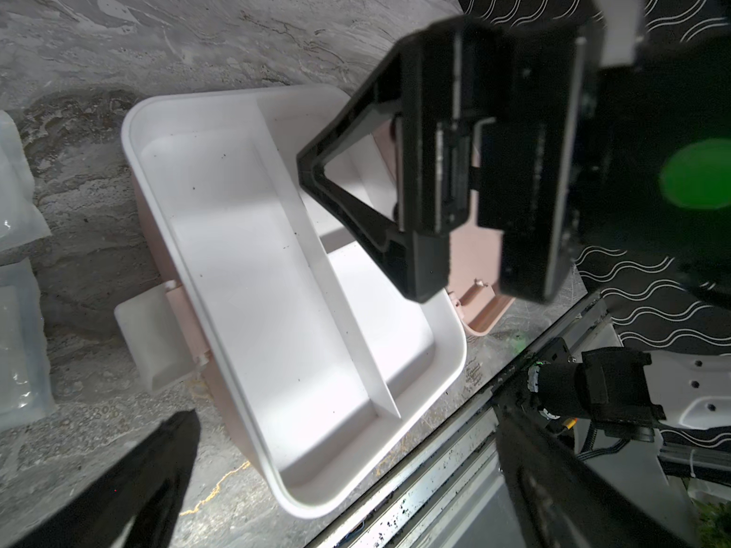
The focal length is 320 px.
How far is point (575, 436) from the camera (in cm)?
41.5
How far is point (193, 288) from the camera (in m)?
0.151
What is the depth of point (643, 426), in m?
0.336
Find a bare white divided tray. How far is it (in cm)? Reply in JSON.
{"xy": [337, 358], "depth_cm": 21.2}
